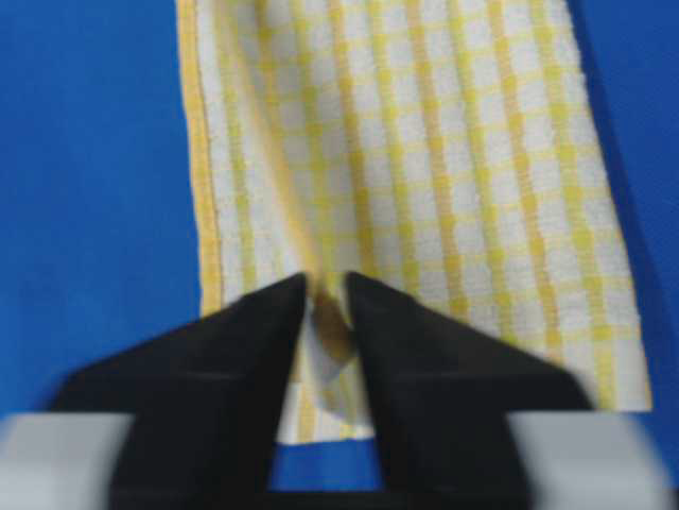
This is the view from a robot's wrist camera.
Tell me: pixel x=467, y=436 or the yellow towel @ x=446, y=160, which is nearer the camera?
pixel x=467, y=436
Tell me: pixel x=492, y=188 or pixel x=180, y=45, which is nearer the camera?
pixel x=492, y=188
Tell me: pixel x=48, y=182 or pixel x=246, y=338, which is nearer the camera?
pixel x=246, y=338
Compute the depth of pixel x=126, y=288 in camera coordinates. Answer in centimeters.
around 24.2 centimeters
